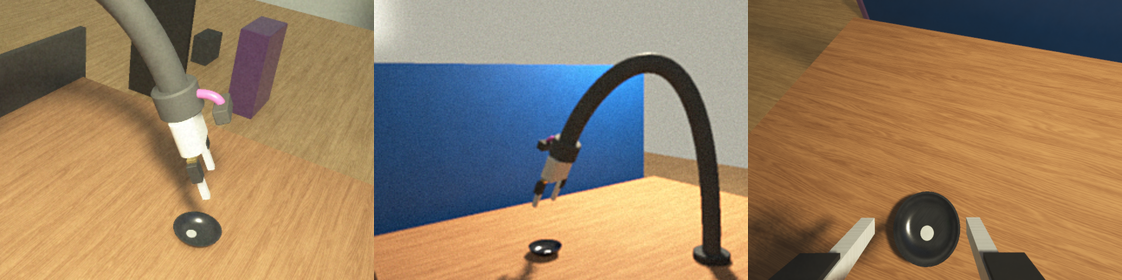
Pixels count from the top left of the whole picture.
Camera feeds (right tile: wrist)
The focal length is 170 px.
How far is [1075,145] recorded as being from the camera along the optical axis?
28.9 centimetres

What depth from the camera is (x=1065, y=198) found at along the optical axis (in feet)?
0.836

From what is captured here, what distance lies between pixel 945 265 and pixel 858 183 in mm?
182

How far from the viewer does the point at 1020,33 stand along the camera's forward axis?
446mm

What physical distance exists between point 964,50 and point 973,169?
0.954 ft

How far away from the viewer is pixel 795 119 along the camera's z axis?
1.131 feet

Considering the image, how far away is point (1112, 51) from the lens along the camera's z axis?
412mm

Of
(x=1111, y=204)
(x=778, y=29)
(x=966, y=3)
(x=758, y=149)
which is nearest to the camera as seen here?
(x=1111, y=204)

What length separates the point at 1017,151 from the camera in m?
0.290

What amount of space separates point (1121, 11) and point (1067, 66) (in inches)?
5.69

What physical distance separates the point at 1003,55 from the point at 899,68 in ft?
0.799

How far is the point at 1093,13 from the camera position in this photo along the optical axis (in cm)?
36.4

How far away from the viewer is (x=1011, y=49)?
1.299 ft

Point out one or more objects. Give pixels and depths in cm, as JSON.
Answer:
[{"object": "coin", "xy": [927, 233], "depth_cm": 24.0}, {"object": "bowl", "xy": [920, 217], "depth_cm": 25.1}]

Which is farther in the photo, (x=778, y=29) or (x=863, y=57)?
(x=778, y=29)

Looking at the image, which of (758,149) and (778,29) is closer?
(758,149)

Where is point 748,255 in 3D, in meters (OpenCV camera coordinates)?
(-0.273, 0.170, 0.246)

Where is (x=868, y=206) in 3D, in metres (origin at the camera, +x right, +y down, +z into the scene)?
(-0.106, 0.106, 0.265)
